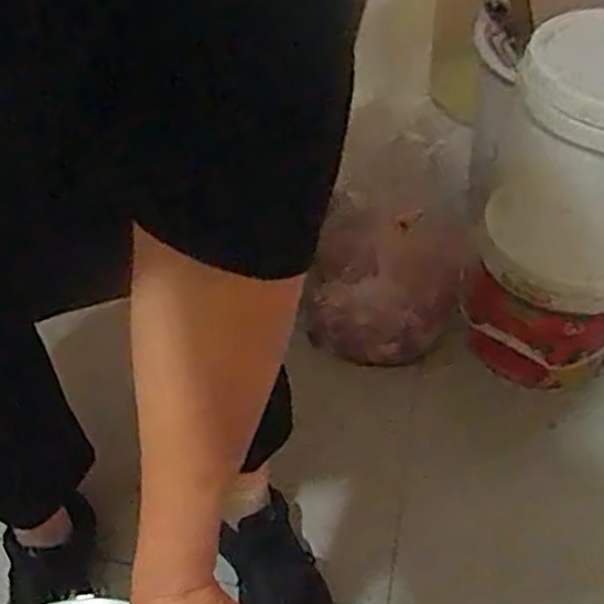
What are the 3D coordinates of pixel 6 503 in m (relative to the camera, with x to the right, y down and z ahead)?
(-0.322, 0.220, 0.779)

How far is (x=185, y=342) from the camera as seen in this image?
1.117 feet

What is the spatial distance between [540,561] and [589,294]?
0.36m

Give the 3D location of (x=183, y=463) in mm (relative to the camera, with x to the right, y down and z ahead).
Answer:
(-60, 82, 366)

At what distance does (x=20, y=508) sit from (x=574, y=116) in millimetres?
721

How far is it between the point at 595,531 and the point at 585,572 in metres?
0.07

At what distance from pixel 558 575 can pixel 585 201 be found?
478mm

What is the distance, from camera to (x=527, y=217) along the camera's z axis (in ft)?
3.16

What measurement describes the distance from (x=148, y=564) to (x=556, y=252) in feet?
2.26

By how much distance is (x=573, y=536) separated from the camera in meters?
1.01

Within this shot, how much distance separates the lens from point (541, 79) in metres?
0.87

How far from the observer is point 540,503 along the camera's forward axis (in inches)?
40.59

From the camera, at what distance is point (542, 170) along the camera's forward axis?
936 mm

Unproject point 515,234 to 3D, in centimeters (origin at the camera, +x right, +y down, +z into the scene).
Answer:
(26.8, -7.7, 97.9)

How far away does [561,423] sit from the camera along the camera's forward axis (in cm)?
111.3

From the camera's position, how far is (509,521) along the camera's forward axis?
100.1 centimetres

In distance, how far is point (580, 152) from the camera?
89.7cm
